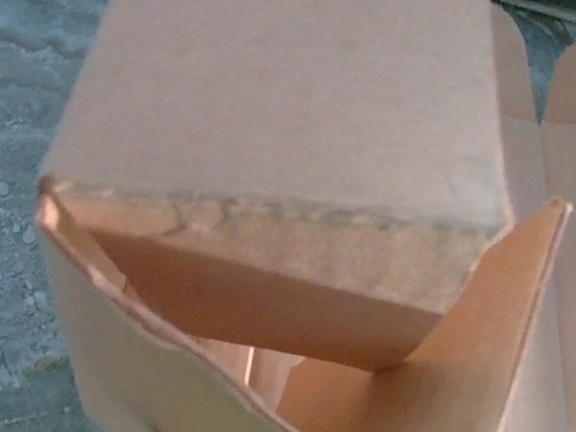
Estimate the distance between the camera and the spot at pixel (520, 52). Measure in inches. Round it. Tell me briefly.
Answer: It's 10 in away.
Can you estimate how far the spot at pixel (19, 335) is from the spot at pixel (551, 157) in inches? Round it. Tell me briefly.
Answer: About 8 in, straight-line.
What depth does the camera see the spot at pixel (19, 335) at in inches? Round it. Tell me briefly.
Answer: Roughly 5 in.
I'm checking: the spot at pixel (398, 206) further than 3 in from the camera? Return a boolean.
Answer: false
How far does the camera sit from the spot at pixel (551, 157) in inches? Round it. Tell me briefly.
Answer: Roughly 9 in.
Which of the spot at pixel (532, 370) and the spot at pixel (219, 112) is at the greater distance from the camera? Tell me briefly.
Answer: It would be the spot at pixel (532, 370).
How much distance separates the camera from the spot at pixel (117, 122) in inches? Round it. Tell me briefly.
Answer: About 2 in from the camera.
